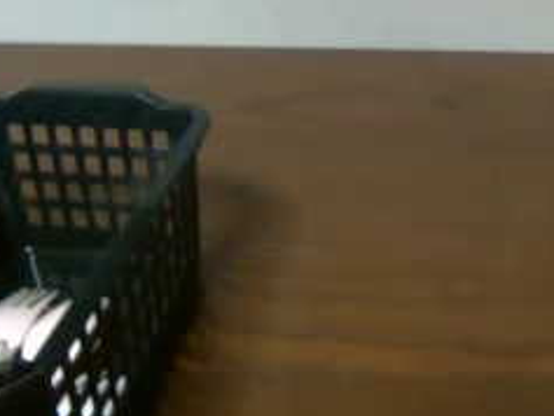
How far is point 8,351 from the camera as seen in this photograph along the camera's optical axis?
0.335m

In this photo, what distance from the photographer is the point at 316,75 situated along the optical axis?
1.907 feet

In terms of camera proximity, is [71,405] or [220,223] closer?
[71,405]

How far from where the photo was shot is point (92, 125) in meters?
0.374

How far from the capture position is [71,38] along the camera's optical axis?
662 millimetres

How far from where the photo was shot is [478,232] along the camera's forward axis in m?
0.402

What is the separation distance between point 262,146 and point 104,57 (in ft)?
0.683

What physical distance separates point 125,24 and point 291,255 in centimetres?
32.5

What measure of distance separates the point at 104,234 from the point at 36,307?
5.9 cm

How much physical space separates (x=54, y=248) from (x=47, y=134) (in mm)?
67

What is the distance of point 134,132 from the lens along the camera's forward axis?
38.8 cm

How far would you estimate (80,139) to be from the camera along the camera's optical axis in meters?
0.385

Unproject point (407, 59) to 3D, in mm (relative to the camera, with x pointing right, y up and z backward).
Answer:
(105, 119, -594)

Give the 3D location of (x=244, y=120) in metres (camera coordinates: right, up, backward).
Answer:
(-0.020, 0.061, -0.533)

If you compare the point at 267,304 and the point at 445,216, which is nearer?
the point at 267,304

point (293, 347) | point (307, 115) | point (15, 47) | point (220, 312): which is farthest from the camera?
point (15, 47)

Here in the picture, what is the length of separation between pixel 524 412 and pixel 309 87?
1.067 feet

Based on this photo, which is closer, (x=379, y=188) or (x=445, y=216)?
(x=445, y=216)

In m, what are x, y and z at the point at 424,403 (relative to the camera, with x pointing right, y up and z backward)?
(0.061, -0.080, -0.313)

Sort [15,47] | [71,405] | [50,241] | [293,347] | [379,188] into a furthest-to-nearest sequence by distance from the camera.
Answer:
[15,47] > [379,188] > [50,241] > [293,347] > [71,405]

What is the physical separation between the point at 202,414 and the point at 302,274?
0.307ft

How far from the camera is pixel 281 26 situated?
0.614 meters

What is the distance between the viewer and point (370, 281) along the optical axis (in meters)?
0.379
